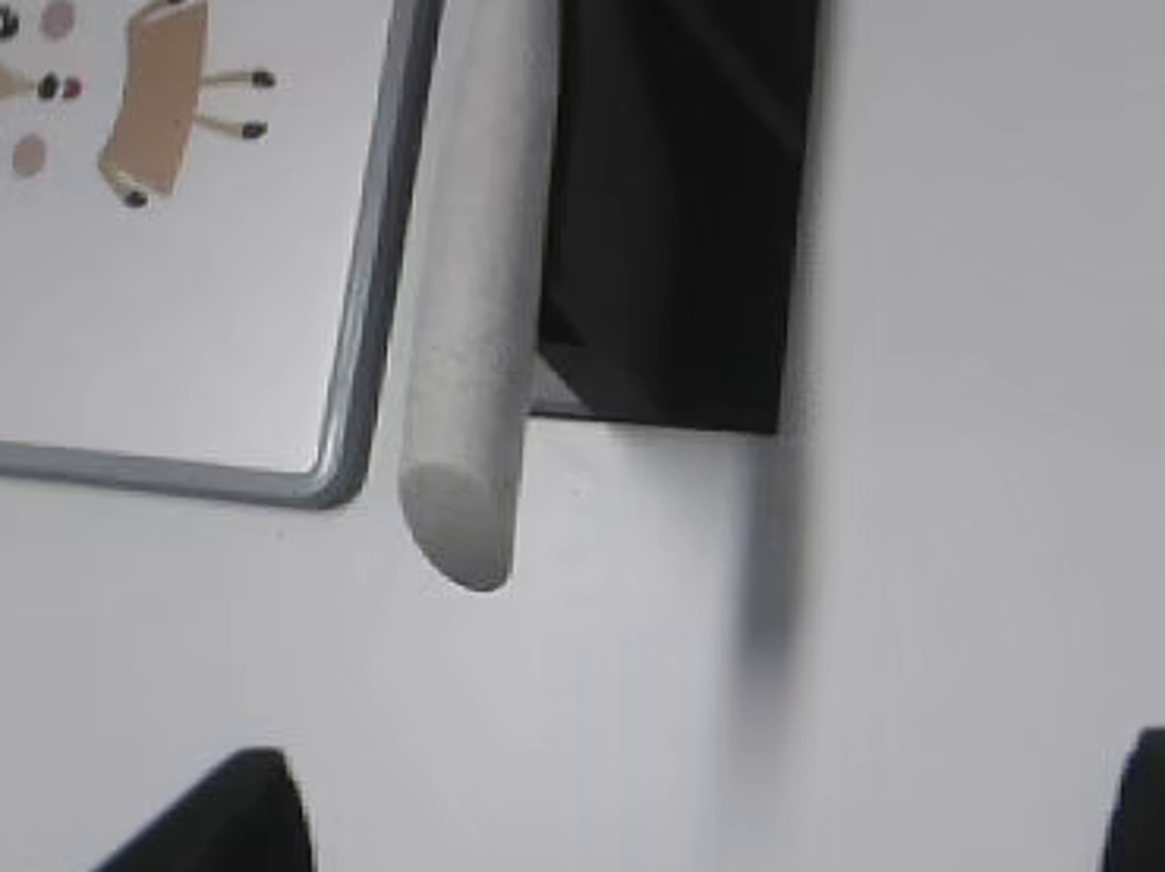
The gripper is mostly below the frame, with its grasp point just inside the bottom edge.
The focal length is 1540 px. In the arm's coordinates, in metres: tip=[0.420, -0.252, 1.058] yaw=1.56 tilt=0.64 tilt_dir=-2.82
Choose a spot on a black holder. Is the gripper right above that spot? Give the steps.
Black holder: at (697, 45)
Where the gripper would land: (949, 826)
Gap right in the picture ≈ -0.048 m
Gap up in the picture ≈ 0.178 m
Picture right, in the arm's axes = (cos(yaw), sin(yaw)) = (cos(1.56), sin(1.56)) = (0.011, 1.000)
Picture up, in the arm's axes = (-sin(yaw), cos(yaw)) = (-1.000, 0.011)
Move = gap right × picture right + gap up × picture up = -0.048 × (0.011, 1.000) + 0.178 × (-1.000, 0.011) = (-0.179, -0.046) m
Target = tip + move = (0.420, -0.252) + (-0.179, -0.046) = (0.241, -0.298) m
Distance to move = √((-0.179)² + (-0.046)²) = 0.185 m
Lined up (within 0.02 m)? 0.185 ≥ 0.02, so no
